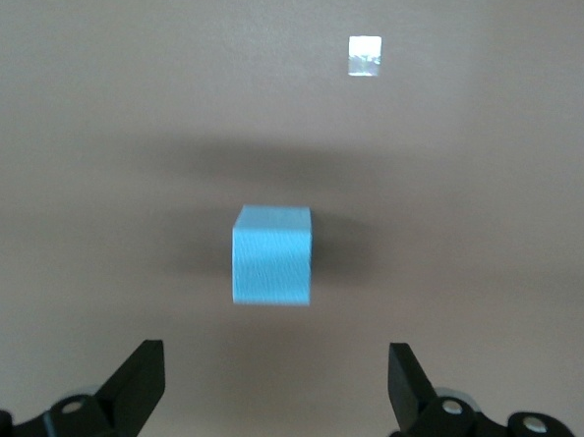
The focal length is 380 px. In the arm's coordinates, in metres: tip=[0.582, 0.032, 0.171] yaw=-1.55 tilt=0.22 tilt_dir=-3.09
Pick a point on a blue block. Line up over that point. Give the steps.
Blue block: pixel (271, 235)
Where the gripper would land: (286, 246)
Offset right in the picture ≈ -0.010 m
Offset up in the picture ≈ 0.008 m
Picture right, in the arm's axes = (cos(yaw), sin(yaw)) = (cos(-1.55), sin(-1.55)) = (0.021, -1.000)
Picture up, in the arm's axes = (-sin(yaw), cos(yaw)) = (1.000, 0.021)
Move = offset right · picture right + offset up · picture up = -0.010 · (0.021, -1.000) + 0.008 · (1.000, 0.021) = (0.008, 0.010) m
Goal = tip + move = (0.582, 0.032) + (0.008, 0.010) = (0.590, 0.042) m
Distance to move = √(0.008² + 0.010²) = 0.013 m
Lined up already (within 0.02 m)? 0.013 < 0.02, so yes
